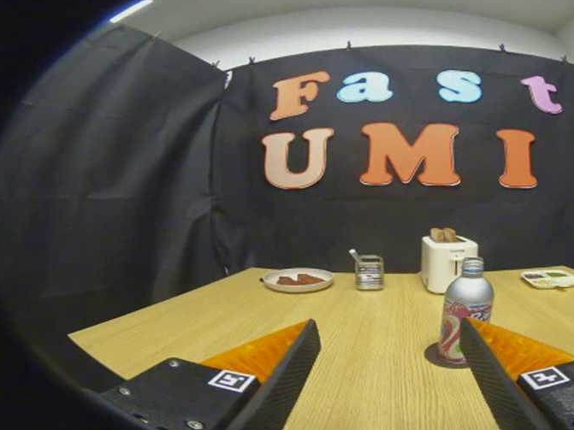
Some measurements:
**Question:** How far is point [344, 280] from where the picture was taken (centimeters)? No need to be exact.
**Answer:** About 81 centimeters

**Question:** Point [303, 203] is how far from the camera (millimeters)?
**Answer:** About 952 millimeters

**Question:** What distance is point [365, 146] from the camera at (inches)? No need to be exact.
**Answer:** About 34 inches

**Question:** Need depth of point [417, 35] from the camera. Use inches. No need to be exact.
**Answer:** About 34 inches

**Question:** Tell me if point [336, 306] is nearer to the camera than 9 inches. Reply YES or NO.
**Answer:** NO

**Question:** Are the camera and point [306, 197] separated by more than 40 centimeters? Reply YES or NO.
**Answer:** YES

